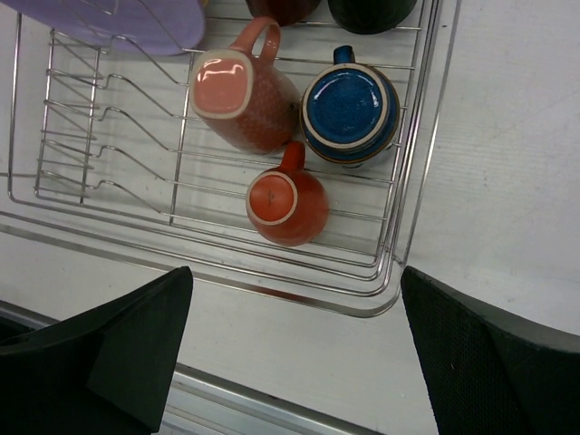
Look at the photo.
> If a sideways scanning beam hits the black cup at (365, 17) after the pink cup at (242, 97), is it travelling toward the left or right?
Right.
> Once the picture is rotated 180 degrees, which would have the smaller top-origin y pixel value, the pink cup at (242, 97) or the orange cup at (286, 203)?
The orange cup.
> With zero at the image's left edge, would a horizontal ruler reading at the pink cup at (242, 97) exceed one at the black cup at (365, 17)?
No.
